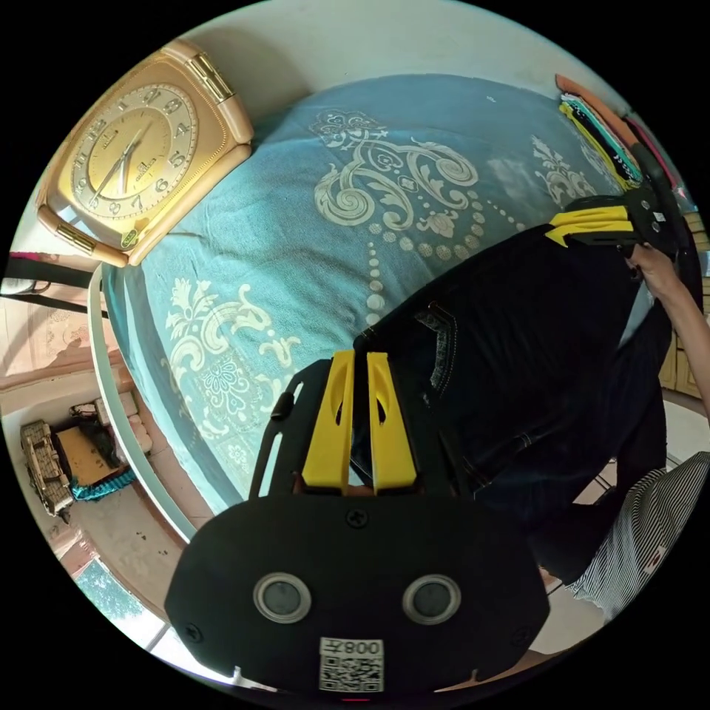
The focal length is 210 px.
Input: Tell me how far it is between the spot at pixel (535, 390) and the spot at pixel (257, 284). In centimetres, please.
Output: 46.1 centimetres
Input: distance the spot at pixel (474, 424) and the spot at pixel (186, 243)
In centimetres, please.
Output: Around 58.5 centimetres.
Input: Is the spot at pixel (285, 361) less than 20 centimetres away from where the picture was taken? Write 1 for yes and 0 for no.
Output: 0
